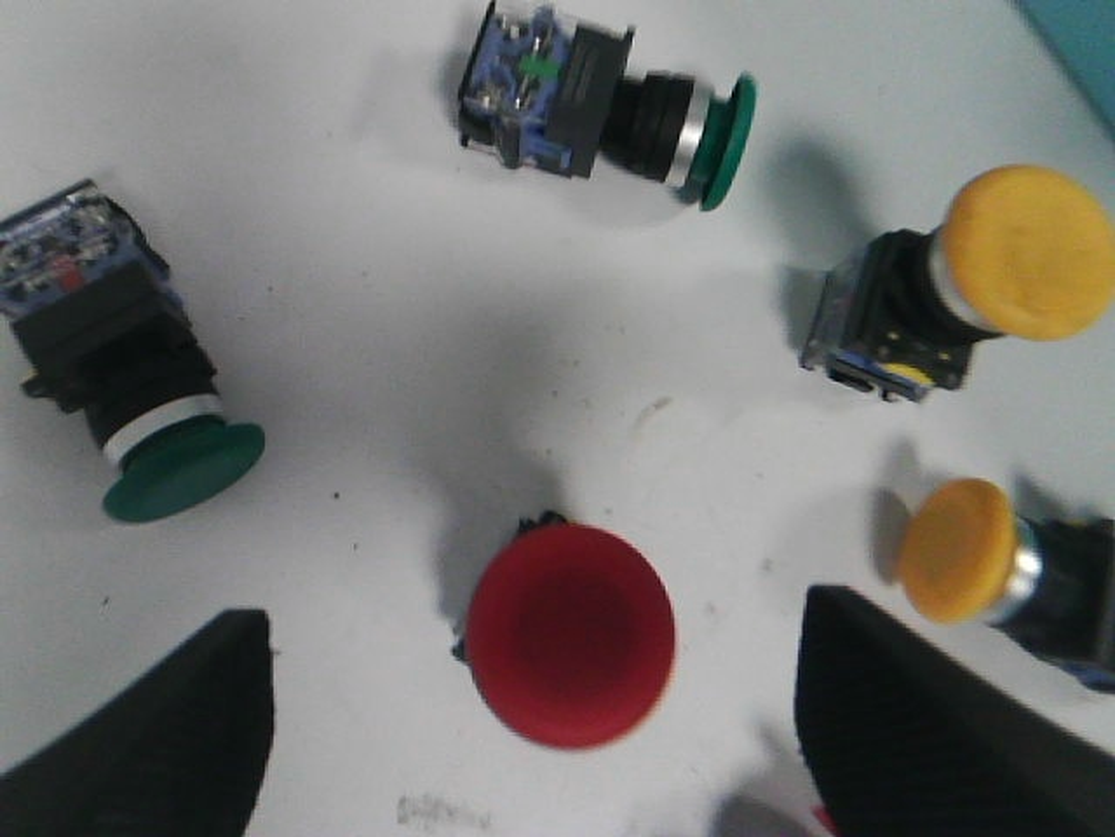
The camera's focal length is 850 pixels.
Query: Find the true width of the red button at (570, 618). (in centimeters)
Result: Around 3.8 cm, I'd say.
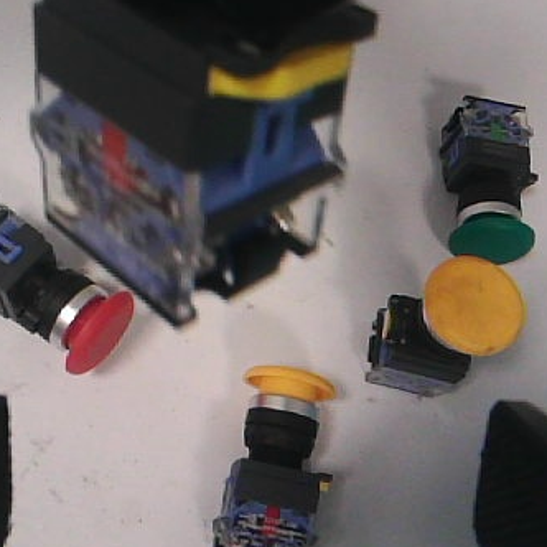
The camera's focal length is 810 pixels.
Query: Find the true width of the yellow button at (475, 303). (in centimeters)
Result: Around 3.9 cm, I'd say.
